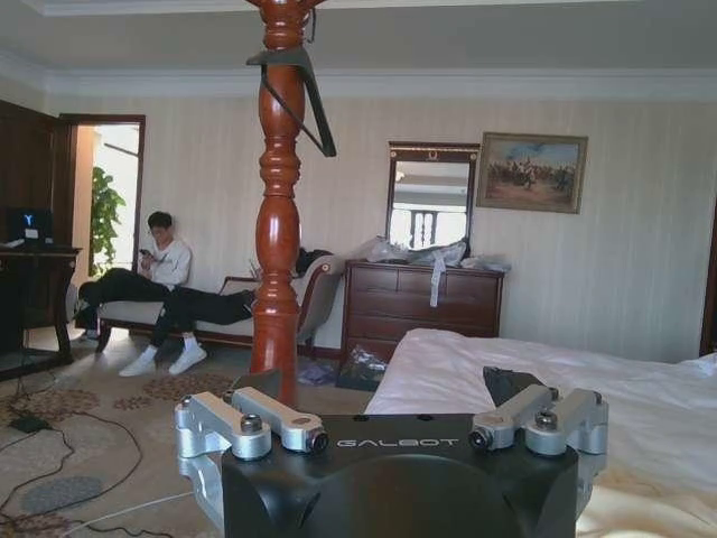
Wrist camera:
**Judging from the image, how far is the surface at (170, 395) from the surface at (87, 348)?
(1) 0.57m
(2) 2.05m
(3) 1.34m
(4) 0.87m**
(3)

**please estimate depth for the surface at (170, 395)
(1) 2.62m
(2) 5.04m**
(1)

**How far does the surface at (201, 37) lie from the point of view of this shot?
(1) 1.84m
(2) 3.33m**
(2)

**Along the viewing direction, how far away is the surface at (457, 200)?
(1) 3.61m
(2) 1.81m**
(1)

